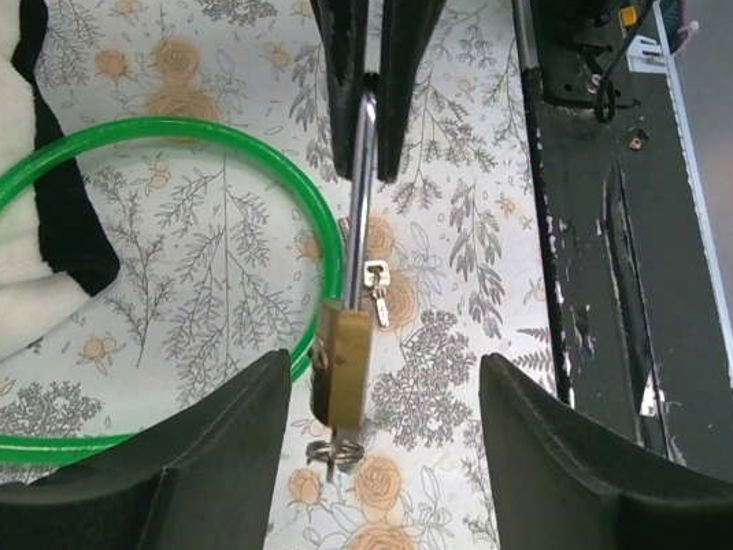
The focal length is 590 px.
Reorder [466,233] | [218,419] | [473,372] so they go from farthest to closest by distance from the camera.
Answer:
[466,233] → [473,372] → [218,419]

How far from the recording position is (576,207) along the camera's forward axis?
0.404 metres

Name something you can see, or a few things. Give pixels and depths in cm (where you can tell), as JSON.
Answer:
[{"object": "loose small silver key", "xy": [377, 277], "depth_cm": 35.9}, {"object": "small wire ring", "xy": [336, 450]}, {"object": "small rectangular brass padlock", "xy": [341, 362], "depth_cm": 12.8}]

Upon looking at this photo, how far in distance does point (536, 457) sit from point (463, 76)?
38.2cm

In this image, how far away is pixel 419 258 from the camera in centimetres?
37.3

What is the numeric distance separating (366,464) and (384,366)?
0.184 feet

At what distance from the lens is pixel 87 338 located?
1.066ft

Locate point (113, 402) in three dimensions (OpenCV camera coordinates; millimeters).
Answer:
(-134, 68, 317)

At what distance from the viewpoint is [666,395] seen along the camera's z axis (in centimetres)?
36.7

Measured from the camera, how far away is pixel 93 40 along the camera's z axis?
0.384 meters

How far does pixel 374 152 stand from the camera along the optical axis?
0.463ft

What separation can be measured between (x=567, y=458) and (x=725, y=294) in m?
0.392

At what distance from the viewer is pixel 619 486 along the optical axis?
0.218ft

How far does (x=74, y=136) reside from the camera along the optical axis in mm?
335

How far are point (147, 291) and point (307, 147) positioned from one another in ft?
0.440

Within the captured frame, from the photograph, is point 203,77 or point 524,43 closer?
point 203,77

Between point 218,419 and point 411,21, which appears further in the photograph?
point 411,21

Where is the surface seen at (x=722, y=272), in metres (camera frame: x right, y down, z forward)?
(0.254, -0.002, 0.406)
